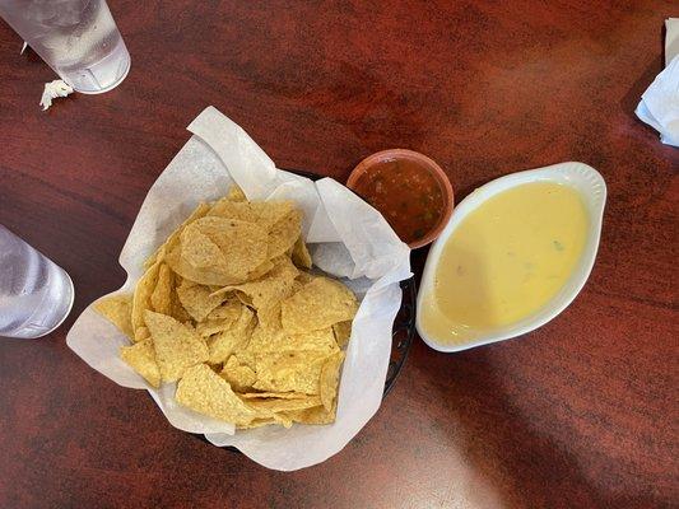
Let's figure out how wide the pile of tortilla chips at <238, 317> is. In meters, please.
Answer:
roughly 0.179 meters
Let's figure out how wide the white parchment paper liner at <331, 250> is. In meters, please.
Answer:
roughly 0.266 meters
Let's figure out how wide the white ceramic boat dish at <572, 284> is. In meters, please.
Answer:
roughly 0.121 meters
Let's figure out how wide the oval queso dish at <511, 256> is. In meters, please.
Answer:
roughly 0.121 meters
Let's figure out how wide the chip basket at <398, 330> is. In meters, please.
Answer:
roughly 0.192 meters
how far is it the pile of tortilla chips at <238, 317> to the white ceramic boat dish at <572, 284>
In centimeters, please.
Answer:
roughly 27.0 centimeters
